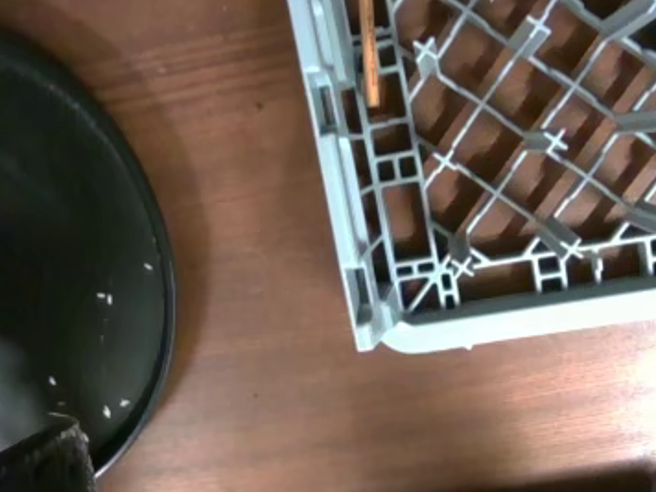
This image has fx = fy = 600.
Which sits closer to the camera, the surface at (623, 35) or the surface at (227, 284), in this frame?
the surface at (623, 35)
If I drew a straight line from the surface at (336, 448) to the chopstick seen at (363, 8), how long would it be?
~293 mm
